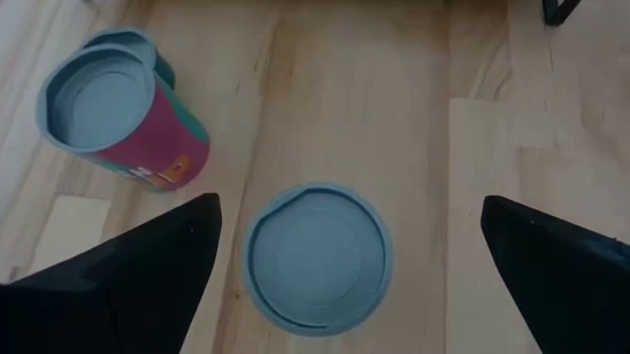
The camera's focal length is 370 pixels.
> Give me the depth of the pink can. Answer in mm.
196 millimeters.
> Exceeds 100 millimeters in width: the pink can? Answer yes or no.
No.
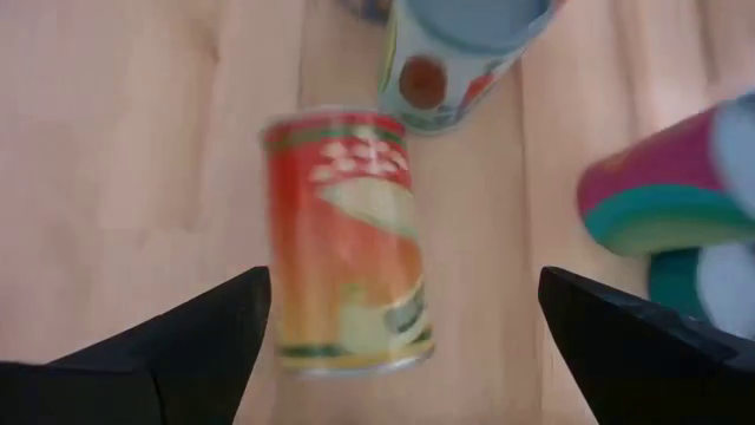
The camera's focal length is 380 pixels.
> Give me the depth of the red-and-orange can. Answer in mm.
137 millimeters.
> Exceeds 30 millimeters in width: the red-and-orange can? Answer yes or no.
Yes.
